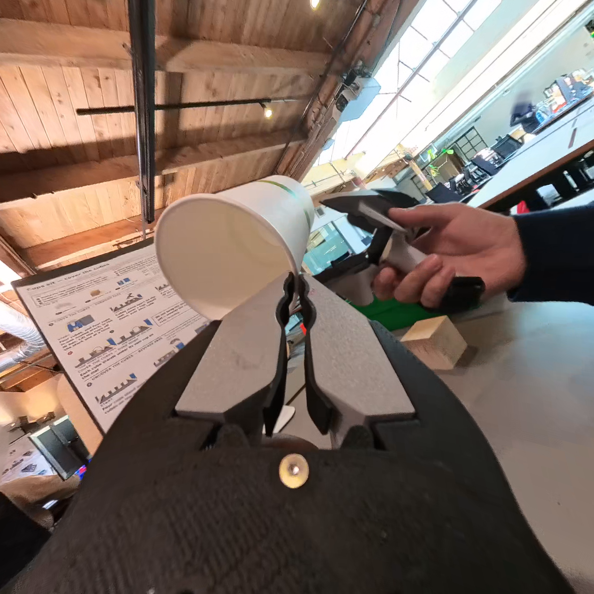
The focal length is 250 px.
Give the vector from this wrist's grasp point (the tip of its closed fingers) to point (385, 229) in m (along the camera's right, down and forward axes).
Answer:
(0.089, -0.053, 0.099)

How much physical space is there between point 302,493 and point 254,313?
0.06 m

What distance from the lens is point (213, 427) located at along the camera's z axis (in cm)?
6.2

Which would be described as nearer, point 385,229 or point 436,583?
point 436,583

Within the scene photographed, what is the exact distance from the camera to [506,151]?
4.21 metres

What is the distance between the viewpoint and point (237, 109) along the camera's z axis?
11.377 feet

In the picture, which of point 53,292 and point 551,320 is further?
point 53,292

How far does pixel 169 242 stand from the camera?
14.2 centimetres

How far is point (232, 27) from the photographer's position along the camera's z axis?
8.138ft

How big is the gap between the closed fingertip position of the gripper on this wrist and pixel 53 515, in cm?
235.5

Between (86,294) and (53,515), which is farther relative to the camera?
(53,515)

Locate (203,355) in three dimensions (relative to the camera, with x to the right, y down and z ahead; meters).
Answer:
(-0.030, 0.019, 0.081)

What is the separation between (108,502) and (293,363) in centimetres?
295.3

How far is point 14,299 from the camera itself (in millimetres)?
3516

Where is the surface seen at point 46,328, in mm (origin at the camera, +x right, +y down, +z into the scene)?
(-437, 55, 435)

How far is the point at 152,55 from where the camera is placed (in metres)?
1.88

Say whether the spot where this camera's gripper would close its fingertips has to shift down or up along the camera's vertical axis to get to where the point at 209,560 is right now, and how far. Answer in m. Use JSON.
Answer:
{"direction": "down", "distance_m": 0.056}

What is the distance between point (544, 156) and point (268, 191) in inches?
90.91

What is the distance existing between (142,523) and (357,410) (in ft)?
0.16

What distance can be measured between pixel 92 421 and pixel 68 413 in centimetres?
3.7

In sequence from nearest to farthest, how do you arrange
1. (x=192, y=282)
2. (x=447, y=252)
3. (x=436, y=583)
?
1. (x=436, y=583)
2. (x=192, y=282)
3. (x=447, y=252)

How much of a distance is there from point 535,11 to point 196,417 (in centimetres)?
749.9

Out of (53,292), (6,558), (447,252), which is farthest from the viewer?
(6,558)

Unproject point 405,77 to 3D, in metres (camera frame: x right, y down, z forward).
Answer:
(2.130, -4.312, 4.896)

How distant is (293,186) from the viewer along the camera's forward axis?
17.6 cm

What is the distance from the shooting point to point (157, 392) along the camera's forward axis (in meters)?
0.07

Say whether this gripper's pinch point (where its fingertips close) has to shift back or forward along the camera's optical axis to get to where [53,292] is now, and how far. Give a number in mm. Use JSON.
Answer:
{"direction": "forward", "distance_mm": 334}
